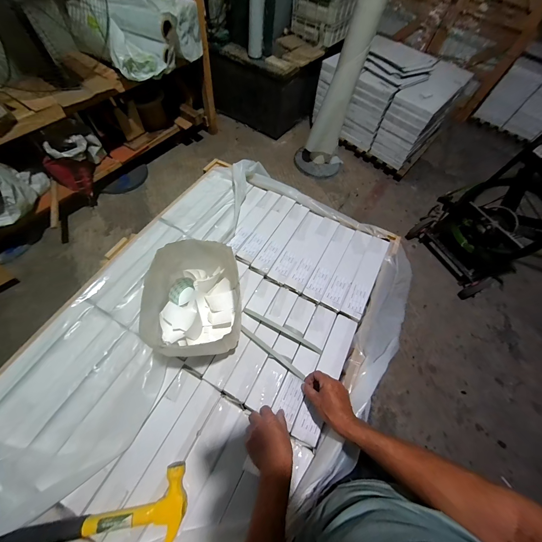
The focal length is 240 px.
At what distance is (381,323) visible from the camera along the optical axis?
70.5 centimetres

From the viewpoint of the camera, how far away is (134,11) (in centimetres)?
136.2

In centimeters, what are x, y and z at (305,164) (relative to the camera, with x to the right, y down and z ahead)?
(31.6, -97.7, 216.6)

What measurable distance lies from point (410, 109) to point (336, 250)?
6.395 feet

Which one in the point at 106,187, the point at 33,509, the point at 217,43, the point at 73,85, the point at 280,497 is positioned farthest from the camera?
the point at 217,43

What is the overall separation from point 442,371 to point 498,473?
0.53 metres

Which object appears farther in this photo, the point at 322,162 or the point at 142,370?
the point at 322,162

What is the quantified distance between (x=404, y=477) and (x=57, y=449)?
2.191ft

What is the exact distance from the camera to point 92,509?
45.7 cm

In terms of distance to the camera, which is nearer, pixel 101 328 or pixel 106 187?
pixel 101 328

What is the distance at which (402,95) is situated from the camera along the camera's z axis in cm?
198.1

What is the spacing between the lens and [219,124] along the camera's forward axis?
7.765 feet

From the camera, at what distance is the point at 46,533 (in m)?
0.44

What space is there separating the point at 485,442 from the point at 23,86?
10.810 feet

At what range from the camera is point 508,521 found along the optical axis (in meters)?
0.28

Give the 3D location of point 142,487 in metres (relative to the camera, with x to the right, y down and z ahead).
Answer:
(-0.260, 0.438, 0.479)

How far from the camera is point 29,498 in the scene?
453 mm

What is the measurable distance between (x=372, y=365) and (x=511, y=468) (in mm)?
1509

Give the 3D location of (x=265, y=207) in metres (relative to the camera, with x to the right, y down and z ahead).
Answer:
(-0.020, -0.231, 0.860)

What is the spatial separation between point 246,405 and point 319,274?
1.340 ft

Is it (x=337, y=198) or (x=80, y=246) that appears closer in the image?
(x=80, y=246)

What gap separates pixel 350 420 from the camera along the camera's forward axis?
0.45 meters

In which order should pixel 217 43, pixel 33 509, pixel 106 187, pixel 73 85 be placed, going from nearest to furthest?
1. pixel 33 509
2. pixel 73 85
3. pixel 106 187
4. pixel 217 43
